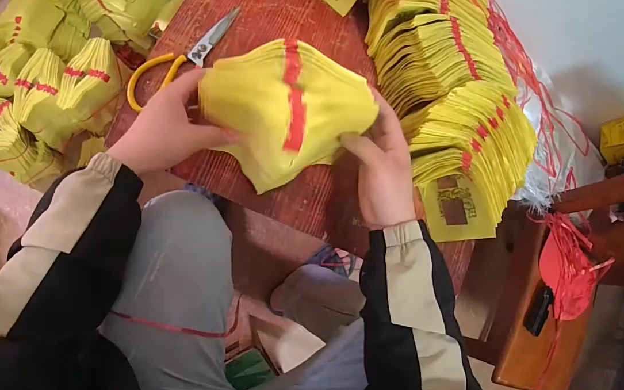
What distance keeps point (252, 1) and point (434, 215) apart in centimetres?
44.3

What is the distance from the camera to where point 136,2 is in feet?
2.215

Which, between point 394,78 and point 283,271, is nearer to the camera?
point 394,78

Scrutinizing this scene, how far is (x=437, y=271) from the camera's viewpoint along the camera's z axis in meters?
0.366

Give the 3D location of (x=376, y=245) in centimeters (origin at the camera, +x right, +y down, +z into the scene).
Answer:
(7.4, 5.5, 39.2)

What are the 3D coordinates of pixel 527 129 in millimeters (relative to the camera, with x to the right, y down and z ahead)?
(357, -109, 490)

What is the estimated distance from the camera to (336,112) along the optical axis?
14.84 inches

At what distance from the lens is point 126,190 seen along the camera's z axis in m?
0.311

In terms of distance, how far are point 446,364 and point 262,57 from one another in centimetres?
39.2

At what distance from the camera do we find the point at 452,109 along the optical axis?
42.9 cm

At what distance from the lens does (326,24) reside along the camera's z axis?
0.538 metres

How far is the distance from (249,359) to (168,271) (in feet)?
0.971

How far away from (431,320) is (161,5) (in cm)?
91.4

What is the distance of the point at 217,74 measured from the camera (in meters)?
0.346

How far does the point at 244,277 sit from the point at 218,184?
0.501 m

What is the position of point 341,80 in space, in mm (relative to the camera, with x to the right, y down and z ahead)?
(38, -130, 389)

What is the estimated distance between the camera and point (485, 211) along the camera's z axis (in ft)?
1.461

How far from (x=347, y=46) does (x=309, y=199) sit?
0.263 m

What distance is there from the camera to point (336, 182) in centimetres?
51.2
